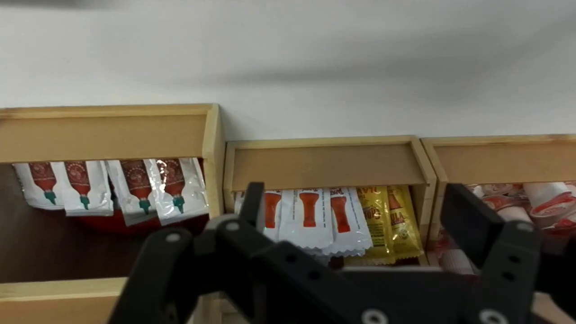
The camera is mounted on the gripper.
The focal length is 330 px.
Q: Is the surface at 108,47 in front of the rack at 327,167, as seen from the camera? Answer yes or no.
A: Yes.
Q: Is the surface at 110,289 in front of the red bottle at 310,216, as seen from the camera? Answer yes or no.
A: Yes.
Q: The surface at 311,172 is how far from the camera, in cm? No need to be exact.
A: Approximately 26 centimetres.
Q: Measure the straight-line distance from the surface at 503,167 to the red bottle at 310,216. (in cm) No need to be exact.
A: Approximately 17 centimetres.
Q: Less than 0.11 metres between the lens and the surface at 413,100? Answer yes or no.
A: No.
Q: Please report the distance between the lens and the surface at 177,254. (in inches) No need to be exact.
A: Approximately 4 inches.
